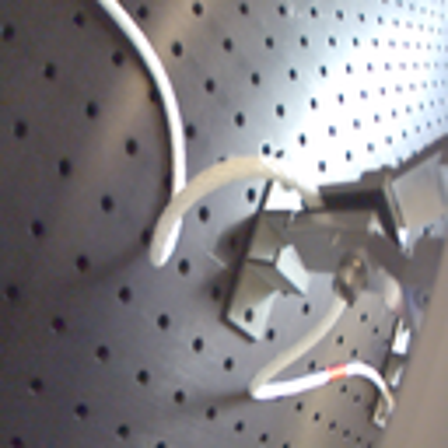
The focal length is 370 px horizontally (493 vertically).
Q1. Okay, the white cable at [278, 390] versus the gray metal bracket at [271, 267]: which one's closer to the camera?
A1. The gray metal bracket

